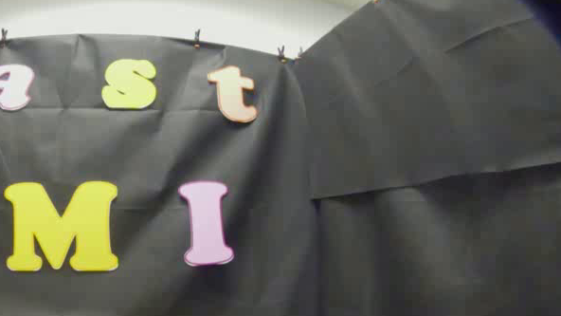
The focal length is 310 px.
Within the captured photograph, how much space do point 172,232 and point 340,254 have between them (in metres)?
0.58

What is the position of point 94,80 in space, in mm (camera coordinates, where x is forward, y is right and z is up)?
(967, -647, 374)

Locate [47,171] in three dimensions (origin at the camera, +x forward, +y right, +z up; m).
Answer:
(0.749, -0.707, -0.010)

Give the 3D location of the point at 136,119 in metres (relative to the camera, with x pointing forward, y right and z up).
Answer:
(0.989, -0.486, 0.174)

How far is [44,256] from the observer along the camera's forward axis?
65.0 centimetres

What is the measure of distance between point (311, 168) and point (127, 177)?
0.70 metres

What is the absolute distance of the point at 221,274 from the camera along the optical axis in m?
0.93

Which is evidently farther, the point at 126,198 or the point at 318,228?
the point at 318,228

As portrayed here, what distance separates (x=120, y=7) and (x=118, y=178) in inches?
44.84

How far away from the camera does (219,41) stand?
59.45 inches

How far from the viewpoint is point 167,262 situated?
2.783 ft

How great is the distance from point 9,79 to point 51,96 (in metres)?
0.21

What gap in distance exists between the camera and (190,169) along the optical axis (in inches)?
40.48

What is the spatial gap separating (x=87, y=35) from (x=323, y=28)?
4.789ft

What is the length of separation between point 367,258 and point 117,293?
0.80 metres

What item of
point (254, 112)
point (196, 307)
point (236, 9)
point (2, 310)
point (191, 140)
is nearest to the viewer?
point (2, 310)

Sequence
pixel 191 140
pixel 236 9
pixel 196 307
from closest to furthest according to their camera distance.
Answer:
pixel 196 307 < pixel 191 140 < pixel 236 9

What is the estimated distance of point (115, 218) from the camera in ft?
2.68

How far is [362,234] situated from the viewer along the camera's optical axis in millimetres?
945

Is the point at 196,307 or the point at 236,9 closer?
the point at 196,307

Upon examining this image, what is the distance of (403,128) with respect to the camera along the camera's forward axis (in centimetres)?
89.3

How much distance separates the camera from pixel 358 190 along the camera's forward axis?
999 mm

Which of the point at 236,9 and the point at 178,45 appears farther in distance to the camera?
the point at 236,9
